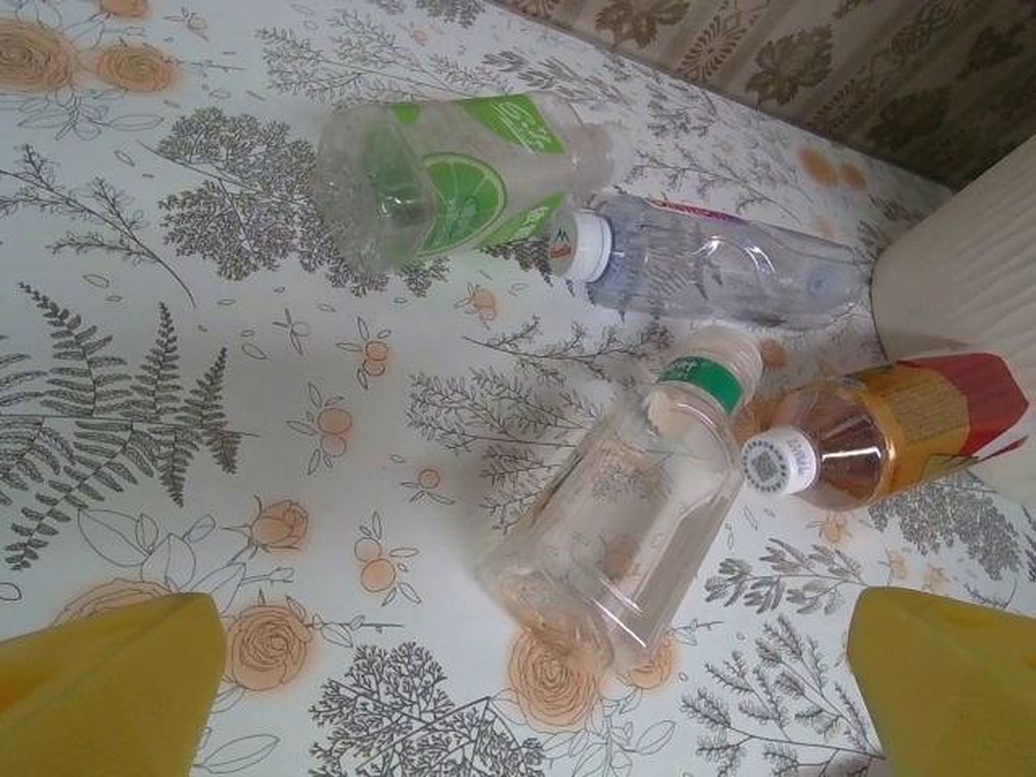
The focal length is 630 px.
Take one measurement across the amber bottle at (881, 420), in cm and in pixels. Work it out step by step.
True size ~ 6.2 cm
Opposite edges: (870, 370), (899, 492)
Size in pixels = sqrt((899 - 870)**2 + (492 - 370)**2) = 125 px
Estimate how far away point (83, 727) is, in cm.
6.6
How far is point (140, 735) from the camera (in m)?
0.075
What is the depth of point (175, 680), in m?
0.082
